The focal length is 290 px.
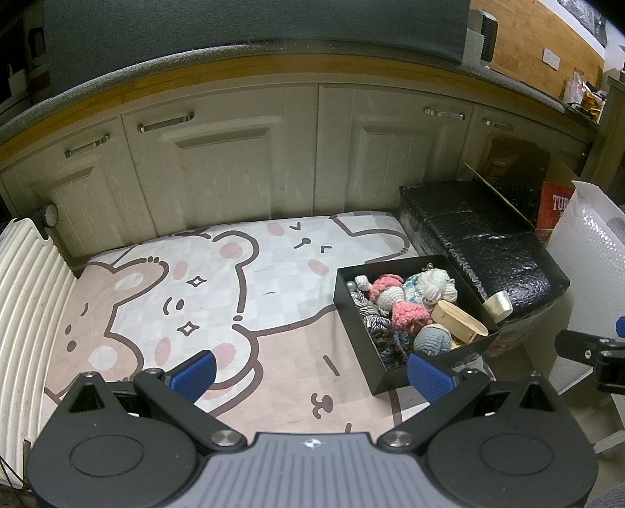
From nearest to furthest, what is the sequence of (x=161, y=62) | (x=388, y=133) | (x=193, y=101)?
(x=161, y=62) < (x=193, y=101) < (x=388, y=133)

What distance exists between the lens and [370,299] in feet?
1.420

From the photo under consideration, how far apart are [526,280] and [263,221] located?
1.721 feet

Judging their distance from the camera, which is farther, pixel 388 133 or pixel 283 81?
pixel 388 133

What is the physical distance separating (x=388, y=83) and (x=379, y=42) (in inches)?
3.69

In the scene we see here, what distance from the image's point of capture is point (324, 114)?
45.8 cm

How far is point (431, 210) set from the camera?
1.744 ft

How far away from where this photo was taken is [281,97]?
0.418 meters

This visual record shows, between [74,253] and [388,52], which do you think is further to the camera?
[74,253]

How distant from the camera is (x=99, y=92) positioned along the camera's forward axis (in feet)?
0.926

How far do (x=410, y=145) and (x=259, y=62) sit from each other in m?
0.346

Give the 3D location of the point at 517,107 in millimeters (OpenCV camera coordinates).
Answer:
(477, -416, 462)

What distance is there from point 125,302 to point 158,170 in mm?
249

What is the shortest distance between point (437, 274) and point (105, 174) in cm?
61.4

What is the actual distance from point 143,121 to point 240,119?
0.173 meters

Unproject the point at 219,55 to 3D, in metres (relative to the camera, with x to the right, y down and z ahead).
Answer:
(-0.136, -0.332, 0.310)

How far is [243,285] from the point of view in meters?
0.483

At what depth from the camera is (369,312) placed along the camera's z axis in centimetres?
40.4

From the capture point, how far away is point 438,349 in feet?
1.104

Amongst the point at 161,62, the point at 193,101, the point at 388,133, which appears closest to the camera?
the point at 161,62

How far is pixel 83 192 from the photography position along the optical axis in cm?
42.9

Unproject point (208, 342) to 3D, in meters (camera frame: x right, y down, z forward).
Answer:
(-0.155, 0.084, 0.405)

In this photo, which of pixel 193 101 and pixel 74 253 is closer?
pixel 193 101
